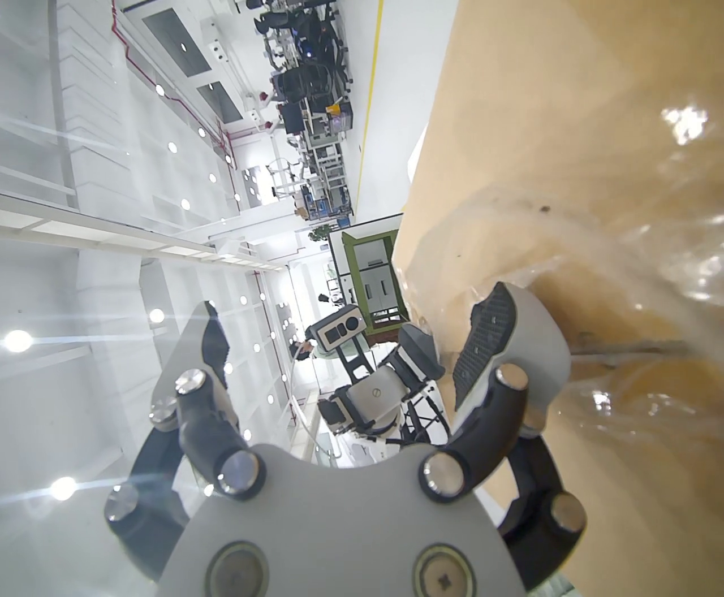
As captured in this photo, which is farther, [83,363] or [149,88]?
[149,88]

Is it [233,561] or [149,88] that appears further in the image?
[149,88]

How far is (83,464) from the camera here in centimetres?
245.1

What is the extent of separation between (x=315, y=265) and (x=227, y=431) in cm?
733.4

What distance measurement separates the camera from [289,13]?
331.0cm

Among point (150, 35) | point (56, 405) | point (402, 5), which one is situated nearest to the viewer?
point (402, 5)

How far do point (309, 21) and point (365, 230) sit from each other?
3.530m

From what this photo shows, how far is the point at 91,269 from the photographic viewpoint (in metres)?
3.071

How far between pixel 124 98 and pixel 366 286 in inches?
187.61

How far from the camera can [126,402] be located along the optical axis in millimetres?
3142

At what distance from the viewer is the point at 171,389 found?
0.080 m

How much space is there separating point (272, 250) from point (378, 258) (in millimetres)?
5987

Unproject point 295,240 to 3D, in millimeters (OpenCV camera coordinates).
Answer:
(-1535, -1367, 7391)

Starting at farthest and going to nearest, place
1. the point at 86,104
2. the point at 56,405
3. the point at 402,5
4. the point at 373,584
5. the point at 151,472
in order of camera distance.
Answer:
1. the point at 86,104
2. the point at 56,405
3. the point at 402,5
4. the point at 151,472
5. the point at 373,584

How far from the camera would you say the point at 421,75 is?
6.063 ft

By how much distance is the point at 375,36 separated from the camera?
7.990ft

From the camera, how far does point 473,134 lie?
10.5 cm

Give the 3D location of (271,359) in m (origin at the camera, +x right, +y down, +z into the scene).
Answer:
(-2.184, 1.884, 7.337)

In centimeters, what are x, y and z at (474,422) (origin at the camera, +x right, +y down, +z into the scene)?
(3.1, 3.3, 6.5)

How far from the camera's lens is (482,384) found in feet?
0.242

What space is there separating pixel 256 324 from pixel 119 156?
14.861ft

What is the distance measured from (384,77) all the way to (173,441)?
3259mm

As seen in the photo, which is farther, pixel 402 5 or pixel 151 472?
pixel 402 5
